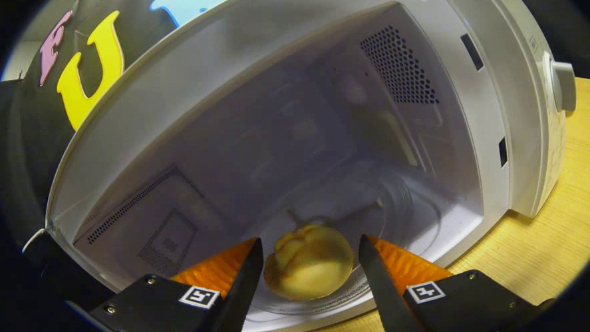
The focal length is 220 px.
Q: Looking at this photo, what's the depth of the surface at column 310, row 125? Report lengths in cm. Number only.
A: 29.7
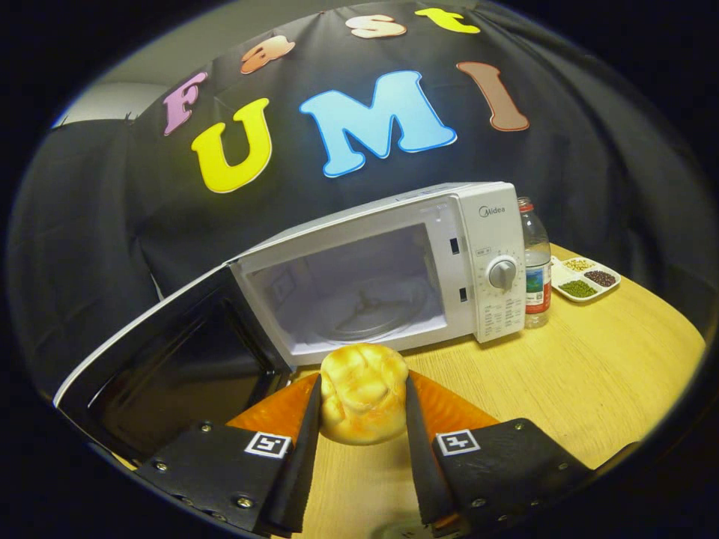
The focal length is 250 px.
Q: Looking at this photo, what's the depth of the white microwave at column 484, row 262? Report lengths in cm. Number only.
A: 25.9
